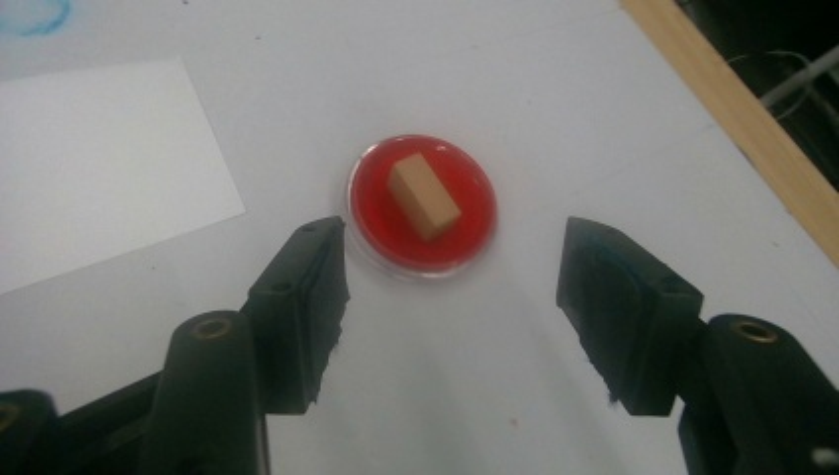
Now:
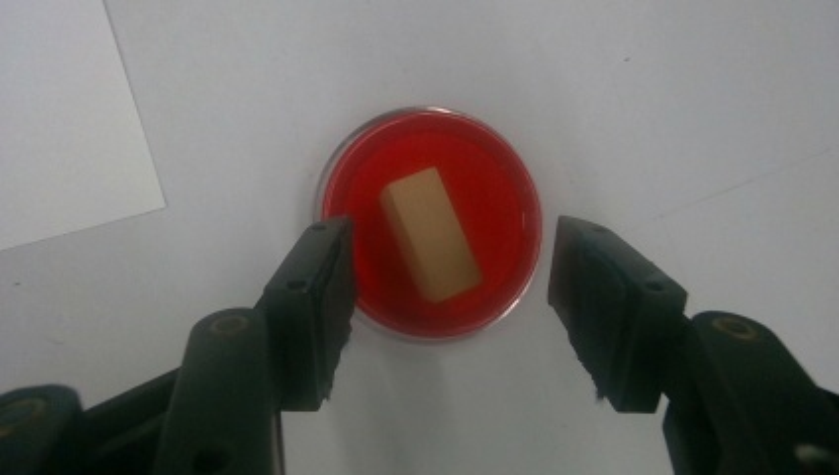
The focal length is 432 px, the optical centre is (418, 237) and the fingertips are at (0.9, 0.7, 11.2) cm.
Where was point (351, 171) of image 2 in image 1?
[367, 169]
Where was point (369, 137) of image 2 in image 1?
[374, 151]
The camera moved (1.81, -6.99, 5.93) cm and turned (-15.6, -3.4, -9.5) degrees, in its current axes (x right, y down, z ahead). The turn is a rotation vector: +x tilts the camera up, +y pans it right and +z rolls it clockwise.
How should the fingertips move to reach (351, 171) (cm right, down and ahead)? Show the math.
Match in image 1: (367, 169)
Lens distortion: small
Without the rotation = (367, 169) rotated by (15.6, 3.4, 9.5) degrees = (413, 35)
Disparity in y = 35 - 171 = -136 px
Pixels from centre = 35 - 237 = -202 px
Depth = (focal length × move down - pixels from centre × move ahead) / disparity = (432 × (-6.99) - (-202) × 5.93) / (-136) = (-3019.68 - (-1197.86)) / (-136) = -1821.82 / (-136) = 13.4 cm
Right of the camera = (x - centre x) × depth / focal length = (351 - 418) × 13.4 / 432 = -2.1 cm
Down from the camera = (y - centre y) × depth / focal length = (171 - 237) × 13.4 / 432 = -2.0 cm
From the fingertips = (right, down, depth) - fingertips = (-2.1, -2.0, 13.4) - (0.9, 0.7, 11.2) = (-3.0, -2.7, 2.2) cm
Between the fingers? no
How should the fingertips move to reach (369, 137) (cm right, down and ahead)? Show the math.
Match in image 1: (374, 151)
Lens distortion: small
Without the rotation = (374, 151) rotated by (15.6, 3.4, 9.5) degrees = (423, 15)
Disparity in y = 15 - 137 = -122 px
Pixels from centre = 15 - 237 = -222 px
Depth = (focal length × move down - pixels from centre × move ahead) / disparity = (432 × (-6.99) - (-222) × 5.93) / (-122) = (-3019.68 - (-1316.46)) / (-122) = -1703.22 / (-122) = 14.0 cm
Right of the camera = (x - centre x) × depth / focal length = (369 - 418) × 14.0 / 432 = -1.6 cm
Down from the camera = (y - centre y) × depth / focal length = (137 - 237) × 14.0 / 432 = -3.2 cm
From the fingertips = (right, down, depth) - fingertips = (-1.6, -3.2, 14.0) - (0.9, 0.7, 11.2) = (-2.5, -3.9, 2.8) cm
Between the fingers? no
